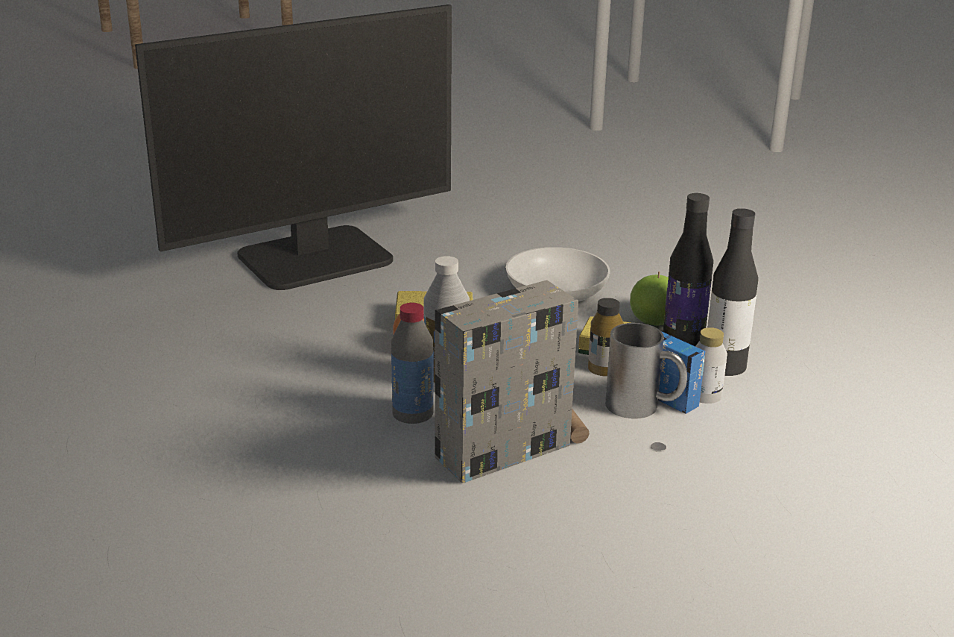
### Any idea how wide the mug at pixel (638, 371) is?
0.10 metres

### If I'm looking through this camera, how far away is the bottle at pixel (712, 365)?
1.60 metres

